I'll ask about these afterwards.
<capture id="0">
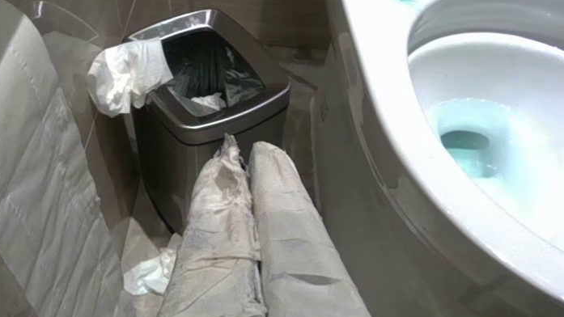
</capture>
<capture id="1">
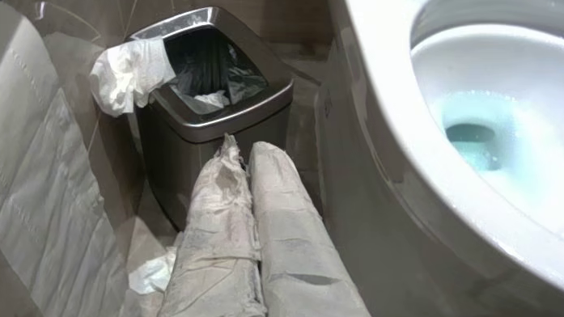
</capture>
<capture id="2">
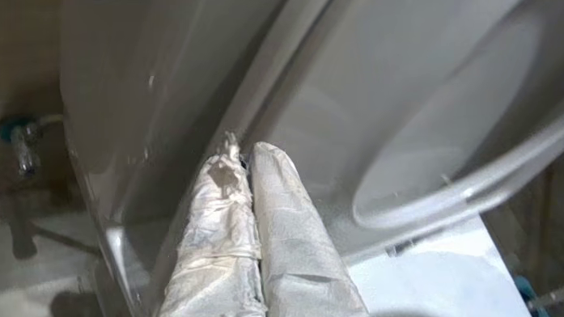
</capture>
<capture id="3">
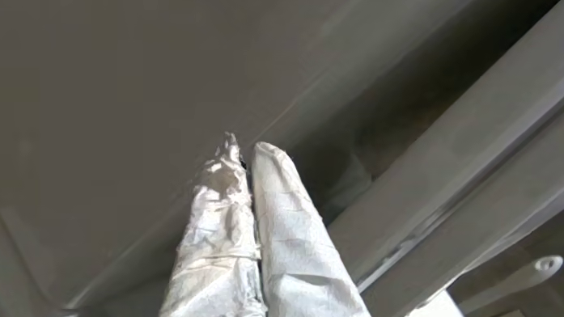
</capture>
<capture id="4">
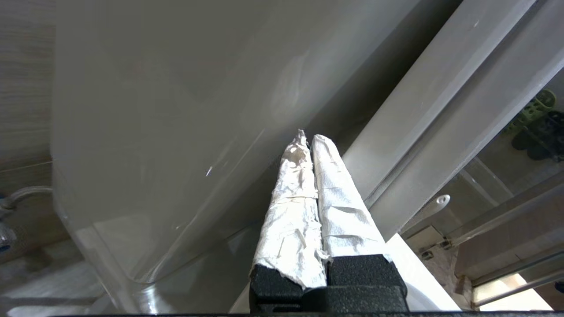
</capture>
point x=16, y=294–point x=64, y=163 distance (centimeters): 47.8
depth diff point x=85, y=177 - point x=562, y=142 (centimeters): -99.7
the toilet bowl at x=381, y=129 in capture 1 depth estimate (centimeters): 50.6
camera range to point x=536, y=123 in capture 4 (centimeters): 124.1
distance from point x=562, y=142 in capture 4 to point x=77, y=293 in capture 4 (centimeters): 176.7
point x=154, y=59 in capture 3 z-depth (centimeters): 18.6
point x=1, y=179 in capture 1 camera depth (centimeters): 22.7
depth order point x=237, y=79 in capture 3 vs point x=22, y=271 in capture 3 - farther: point x=22, y=271 in capture 3
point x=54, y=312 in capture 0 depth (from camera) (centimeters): 30.6
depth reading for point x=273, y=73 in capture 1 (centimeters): 71.9
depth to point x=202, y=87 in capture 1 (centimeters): 85.6
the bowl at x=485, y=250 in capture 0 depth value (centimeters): 42.1
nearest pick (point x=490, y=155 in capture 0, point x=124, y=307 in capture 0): point x=124, y=307 in capture 0
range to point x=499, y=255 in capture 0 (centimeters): 41.7
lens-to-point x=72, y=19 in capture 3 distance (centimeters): 20.6
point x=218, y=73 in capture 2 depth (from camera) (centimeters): 28.1
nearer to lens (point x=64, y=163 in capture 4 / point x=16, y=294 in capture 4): point x=64, y=163 in capture 4
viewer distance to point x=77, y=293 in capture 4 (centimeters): 56.0
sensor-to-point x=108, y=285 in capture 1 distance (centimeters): 39.5
